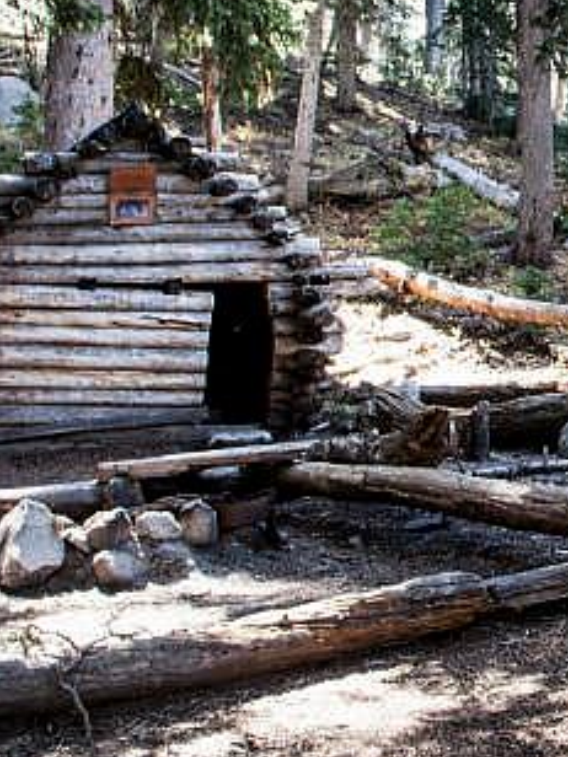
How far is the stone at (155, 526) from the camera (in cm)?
888.3
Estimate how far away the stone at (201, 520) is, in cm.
891.4
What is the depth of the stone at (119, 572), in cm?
803.9
